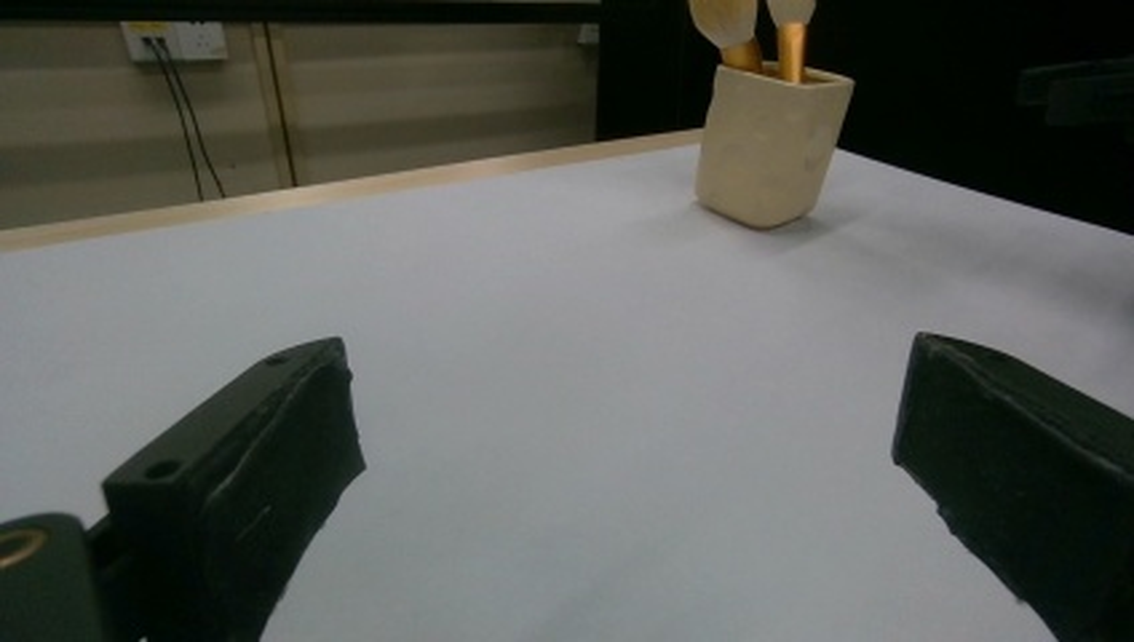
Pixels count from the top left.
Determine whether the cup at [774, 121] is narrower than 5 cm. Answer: nope
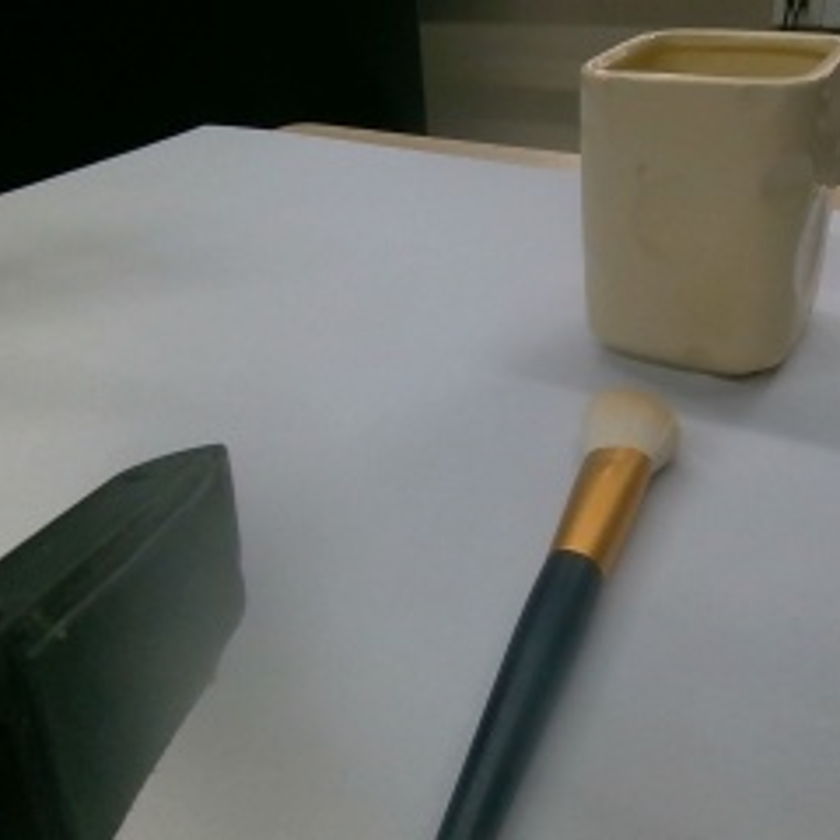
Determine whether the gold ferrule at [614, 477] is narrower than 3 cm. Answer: yep
